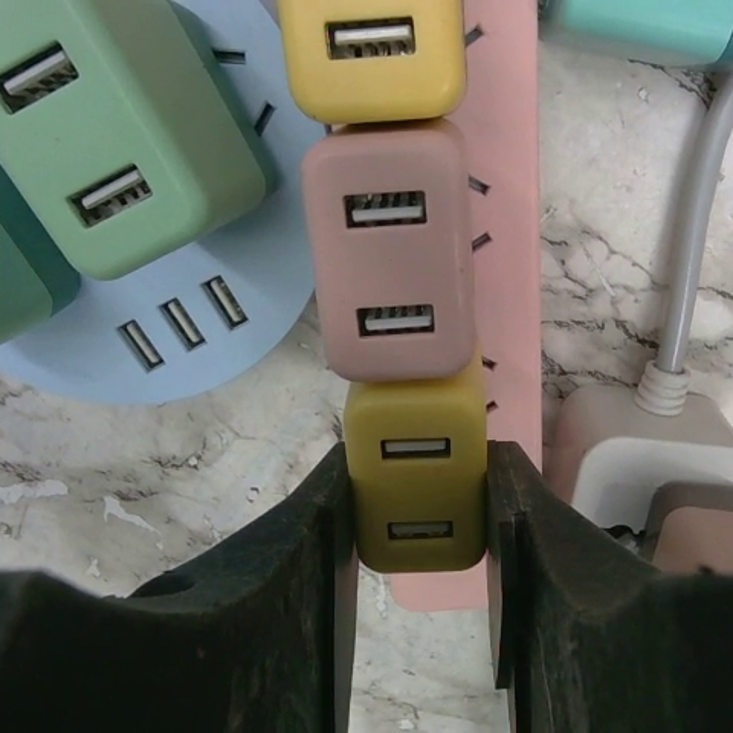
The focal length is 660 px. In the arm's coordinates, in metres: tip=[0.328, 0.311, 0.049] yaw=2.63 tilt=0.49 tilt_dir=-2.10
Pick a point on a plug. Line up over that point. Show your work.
Plug: at (78, 77)
Going straight down, the gripper lands at: (428, 452)
Error right in the image ≈ -0.048 m
Error up in the image ≈ 0.077 m
Image right, in the arm's axes = (cos(yaw), sin(yaw)) = (cos(2.63), sin(2.63)) = (-0.872, 0.490)
Image up, in the arm's axes = (-sin(yaw), cos(yaw)) = (-0.490, -0.872)
Move = error right × image right + error up × image up = -0.048 × (-0.872, 0.490) + 0.077 × (-0.490, -0.872) = (0.004, -0.091) m
New position = tip + move = (0.328, 0.311) + (0.004, -0.091) = (0.332, 0.220) m
Distance to move = √(0.004² + (-0.091)²) = 0.091 m
Lined up to begin with (within 0.02 m)? 0.091 ≥ 0.02, so no
